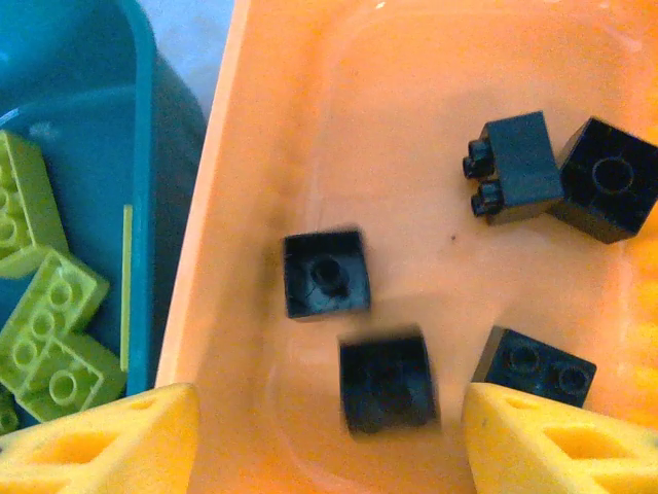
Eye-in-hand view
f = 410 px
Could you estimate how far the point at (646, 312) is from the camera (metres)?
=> 0.144 metres
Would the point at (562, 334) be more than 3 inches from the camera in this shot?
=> Yes
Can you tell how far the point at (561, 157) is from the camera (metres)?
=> 0.152 metres
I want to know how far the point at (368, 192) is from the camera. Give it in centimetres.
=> 17.6 centimetres
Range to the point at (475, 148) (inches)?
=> 5.7 inches
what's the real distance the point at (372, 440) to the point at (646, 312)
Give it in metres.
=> 0.112 metres
